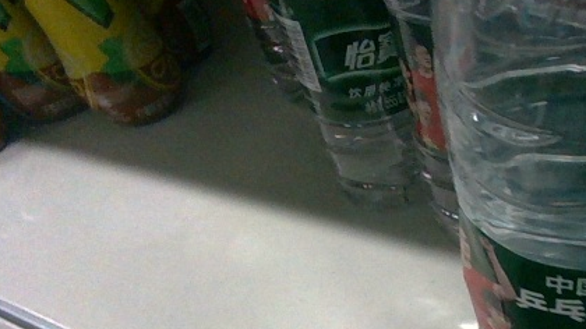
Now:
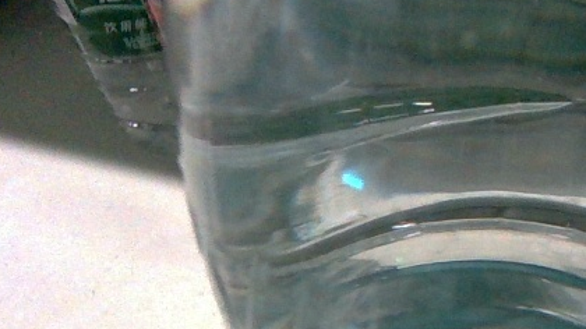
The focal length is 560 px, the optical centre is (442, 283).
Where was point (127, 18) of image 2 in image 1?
[372, 83]
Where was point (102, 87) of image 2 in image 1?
[332, 150]
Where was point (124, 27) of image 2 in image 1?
[368, 91]
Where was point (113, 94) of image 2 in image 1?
[341, 156]
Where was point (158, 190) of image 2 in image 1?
[381, 254]
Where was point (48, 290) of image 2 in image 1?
out of view
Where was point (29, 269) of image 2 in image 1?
out of view
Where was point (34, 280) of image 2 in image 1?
out of view
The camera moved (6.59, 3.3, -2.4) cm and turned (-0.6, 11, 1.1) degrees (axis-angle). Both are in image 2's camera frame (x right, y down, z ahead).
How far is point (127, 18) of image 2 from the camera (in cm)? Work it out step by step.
Match in image 1: (372, 83)
Lens distortion: small
Corrected for the turn = (372, 83) rotated by (0.6, -11, -1.1) degrees = (254, 70)
Shift in x = 254 - 127 = 127 px
Pixels from centre = 254 - 442 = -188 px
Depth = (focal length * move right - pixels from centre * move ahead) / shift = (560 * 6.59 - (-188) * (-2.4)) / 127 = (3690.4 - 451.2) / 127 = 3239.2 / 127 = 25.5 cm
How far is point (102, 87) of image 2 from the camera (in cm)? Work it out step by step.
Match in image 1: (332, 150)
Lens distortion: small
Corrected for the turn = (332, 150) rotated by (0.6, -11, -1.1) degrees = (211, 139)
Shift in x = 211 - 102 = 109 px
Pixels from centre = 211 - 442 = -231 px
Depth = (focal length * move right - pixels from centre * move ahead) / shift = (560 * 6.59 - (-231) * (-2.4)) / 109 = (3690.4 - 554.4) / 109 = 3136 / 109 = 28.8 cm
